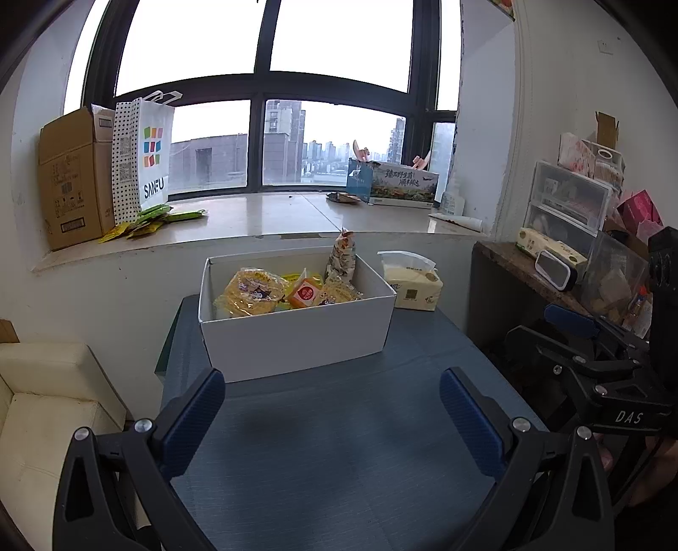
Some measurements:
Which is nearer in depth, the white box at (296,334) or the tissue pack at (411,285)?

white box

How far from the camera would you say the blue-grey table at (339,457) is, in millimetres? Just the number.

279

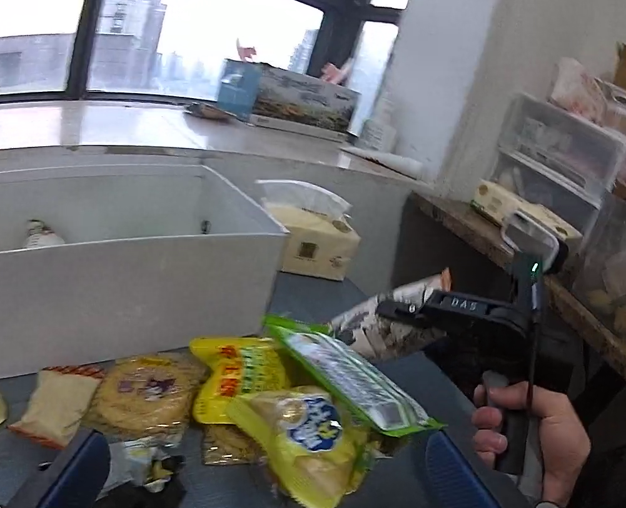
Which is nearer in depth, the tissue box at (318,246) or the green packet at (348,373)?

green packet

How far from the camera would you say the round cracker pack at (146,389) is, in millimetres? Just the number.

262

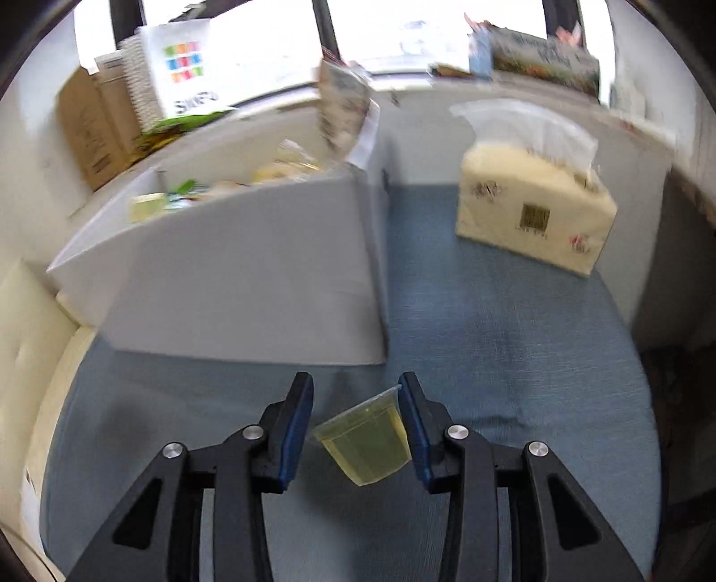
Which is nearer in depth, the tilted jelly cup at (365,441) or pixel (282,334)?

tilted jelly cup at (365,441)

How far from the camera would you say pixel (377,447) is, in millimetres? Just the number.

105

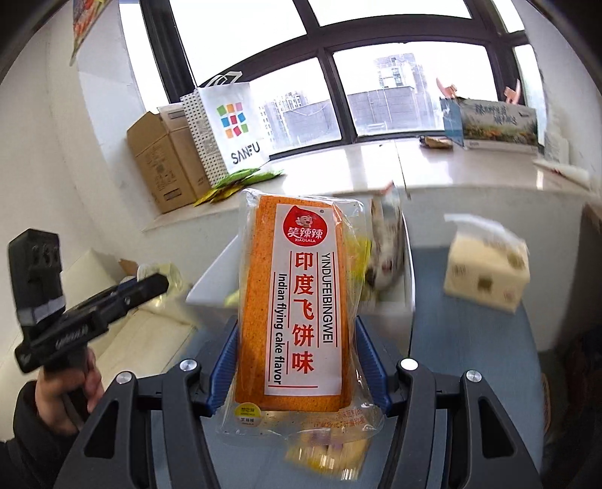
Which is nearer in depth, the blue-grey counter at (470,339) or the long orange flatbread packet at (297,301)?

long orange flatbread packet

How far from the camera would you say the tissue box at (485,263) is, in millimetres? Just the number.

236

